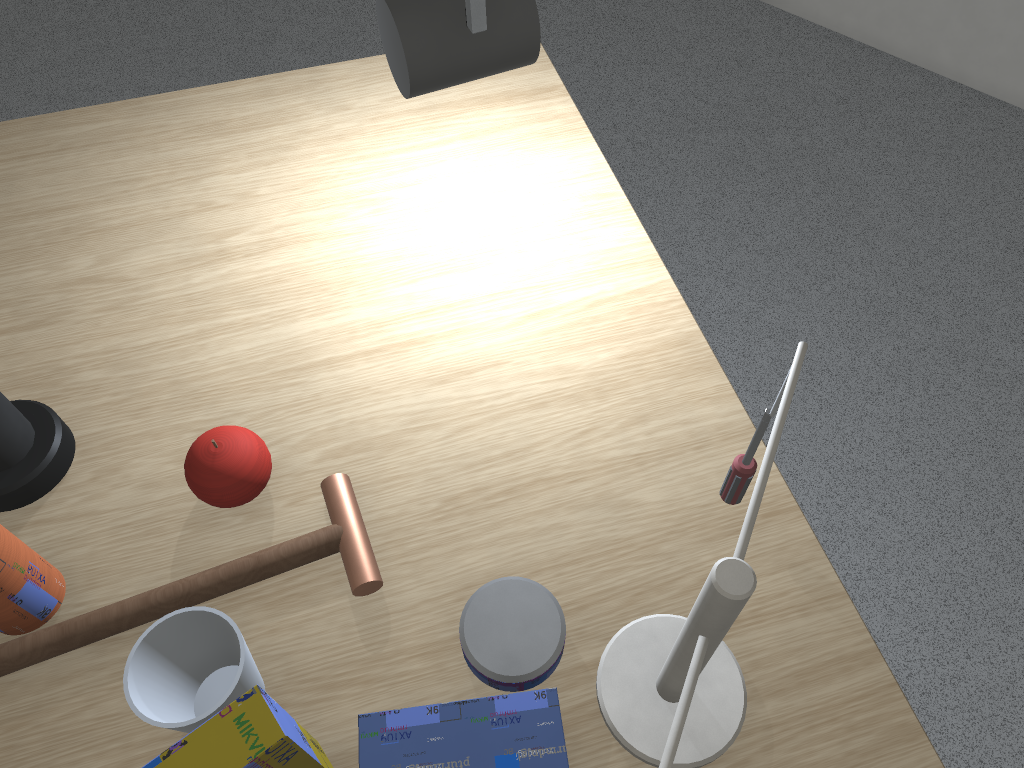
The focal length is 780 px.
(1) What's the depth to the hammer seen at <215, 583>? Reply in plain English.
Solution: Roughly 66 centimeters from the viewpoint.
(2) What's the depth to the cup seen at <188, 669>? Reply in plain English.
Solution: Roughly 61 centimeters from the viewpoint.
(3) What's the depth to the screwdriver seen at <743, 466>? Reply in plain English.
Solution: Roughly 63 centimeters from the viewpoint.
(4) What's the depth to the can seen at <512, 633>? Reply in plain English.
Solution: Roughly 62 centimeters from the viewpoint.
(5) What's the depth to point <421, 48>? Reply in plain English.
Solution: Roughly 55 centimeters from the viewpoint.
